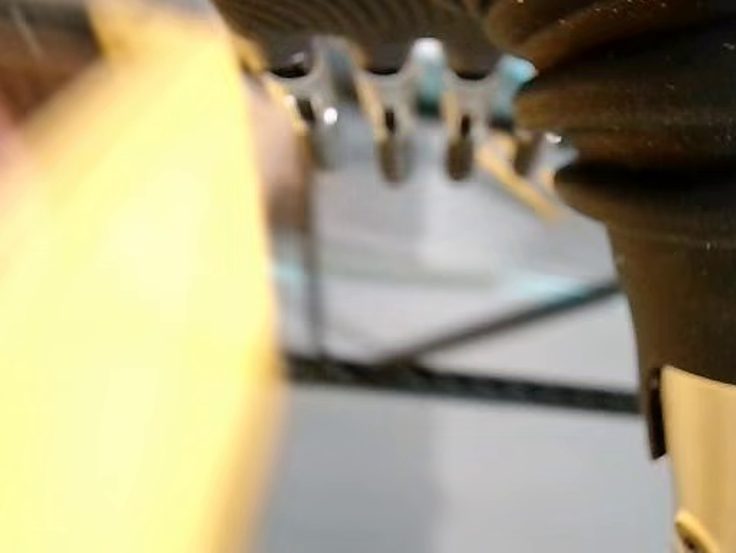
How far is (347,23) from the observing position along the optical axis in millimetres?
91

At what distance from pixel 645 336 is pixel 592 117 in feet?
0.131

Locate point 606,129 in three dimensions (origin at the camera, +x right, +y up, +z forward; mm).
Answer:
(34, 21, 59)

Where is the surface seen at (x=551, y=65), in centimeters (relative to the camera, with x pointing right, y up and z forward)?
(2.9, 3.3, 6.5)

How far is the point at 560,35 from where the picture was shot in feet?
0.198

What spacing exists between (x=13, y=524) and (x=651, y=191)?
204mm

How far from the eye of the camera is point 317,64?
0.135 m

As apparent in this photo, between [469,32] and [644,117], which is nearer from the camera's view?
[644,117]

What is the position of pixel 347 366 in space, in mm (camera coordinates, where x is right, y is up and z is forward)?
(-26, -121, 596)

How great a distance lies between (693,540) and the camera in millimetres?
83

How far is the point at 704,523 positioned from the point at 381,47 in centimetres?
11.7

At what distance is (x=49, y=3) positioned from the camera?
0.307m

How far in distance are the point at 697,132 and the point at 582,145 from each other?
0.018 metres

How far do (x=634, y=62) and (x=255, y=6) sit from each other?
73 mm

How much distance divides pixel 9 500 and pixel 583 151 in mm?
194

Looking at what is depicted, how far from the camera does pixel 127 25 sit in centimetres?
30.5

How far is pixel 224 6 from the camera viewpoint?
93 mm

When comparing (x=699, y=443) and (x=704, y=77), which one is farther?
(x=699, y=443)

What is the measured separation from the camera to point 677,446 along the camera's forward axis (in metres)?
0.078

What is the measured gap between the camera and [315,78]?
0.475 feet
